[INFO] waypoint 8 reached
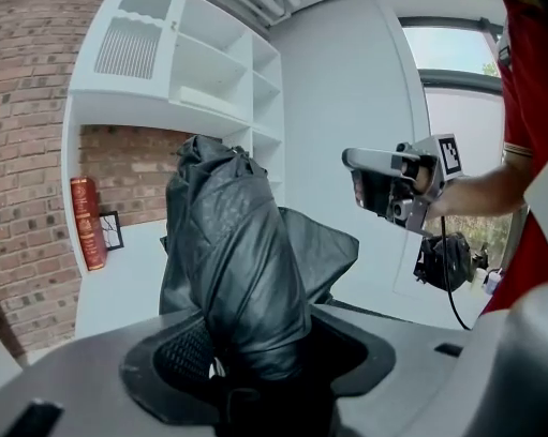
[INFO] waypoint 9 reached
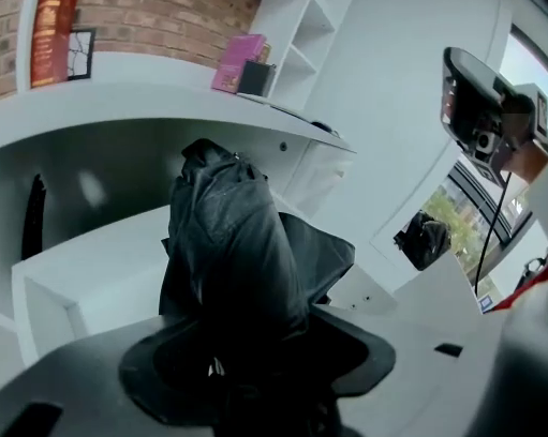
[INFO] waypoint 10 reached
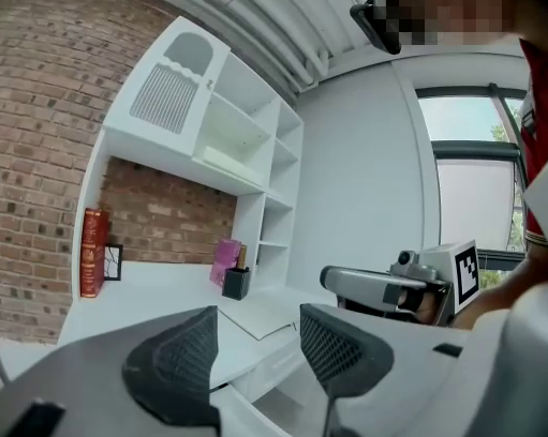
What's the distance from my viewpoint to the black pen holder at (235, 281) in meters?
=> 0.628 m.
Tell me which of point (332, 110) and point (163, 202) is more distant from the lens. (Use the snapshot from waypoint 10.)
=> Point (332, 110).
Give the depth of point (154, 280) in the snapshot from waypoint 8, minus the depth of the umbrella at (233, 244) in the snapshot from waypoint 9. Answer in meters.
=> 0.248 m.
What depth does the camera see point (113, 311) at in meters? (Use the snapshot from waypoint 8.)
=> 0.202 m.
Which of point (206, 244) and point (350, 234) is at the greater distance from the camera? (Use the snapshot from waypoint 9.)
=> Point (350, 234).
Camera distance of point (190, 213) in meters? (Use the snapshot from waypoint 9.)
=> 0.092 m.
